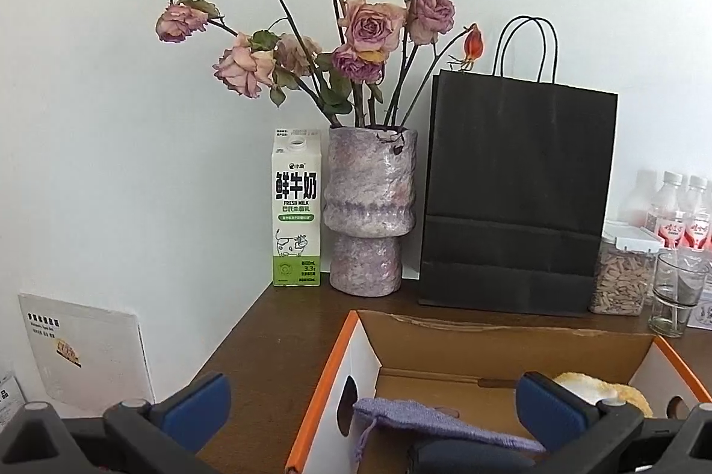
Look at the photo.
[request] Quick one: is the milk carton under 3cm wide? Yes or no?
[reply] no
[request] how big is the milk carton lengthwise
[cm] No need to be exact. Reply in plain English.
[reply] Maybe 23cm.
[request] From this vantage point, how far off is the black paper bag, in cm? No need to be exact. Reply in plain English.
[reply] About 57cm.
